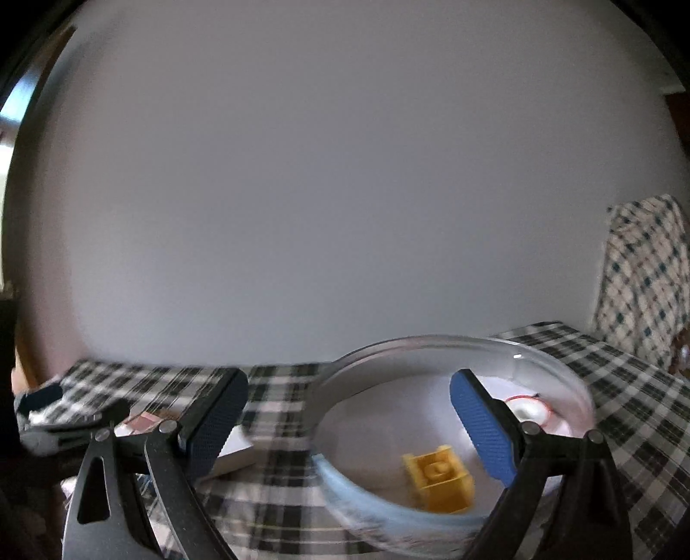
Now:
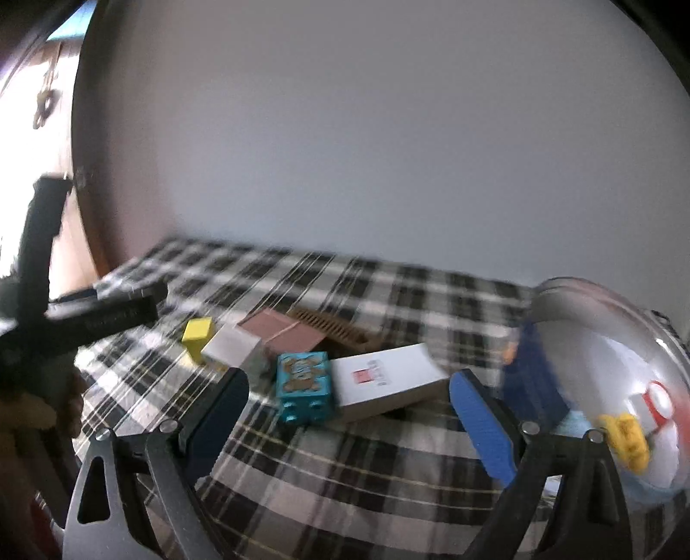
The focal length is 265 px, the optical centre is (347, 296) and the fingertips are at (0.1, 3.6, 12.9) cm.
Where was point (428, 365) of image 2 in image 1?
[240, 439]
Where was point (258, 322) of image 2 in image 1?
[136, 422]
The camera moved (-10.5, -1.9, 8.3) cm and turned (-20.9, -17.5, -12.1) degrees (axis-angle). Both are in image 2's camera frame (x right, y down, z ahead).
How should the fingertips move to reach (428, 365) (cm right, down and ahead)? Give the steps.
Same point in image 1: (240, 439)
Lens distortion: too large to triangulate
Depth by eye: about 18.1 cm
Right of the camera: about 5.9 cm
Down from the camera: about 4.9 cm
From the fingertips = (right, down, depth) - fingertips = (5.9, 4.9, 18.1) - (0.1, 3.6, 12.9) = (5.8, 1.3, 5.2) cm
Would closing now pinch that exact spot? no
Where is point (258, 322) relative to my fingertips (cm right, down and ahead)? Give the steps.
Same point in image 1: (136, 422)
Lens distortion: too large to triangulate
Depth by eye: about 22.7 cm
Right of the camera: about -8.0 cm
Down from the camera: about 2.3 cm
From the fingertips = (right, down, depth) - fingertips = (-8.0, 2.3, 22.7) - (0.1, 3.6, 12.9) = (-8.1, -1.3, 9.8) cm
Would closing now pinch that exact spot? no
